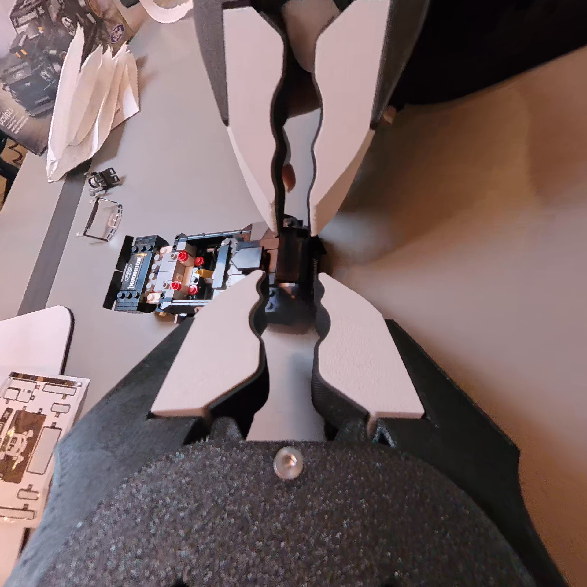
please estimate depth for pixel x=419, y=205 -> It's 16.6 cm away.
Tell me how far into the scene pixel x=566, y=94 sits, measured from the camera. -> 15.6 cm from the camera.
Where along the depth axis is pixel x=130, y=402, counting from the camera? -> It's roughly 6.4 cm from the lens.
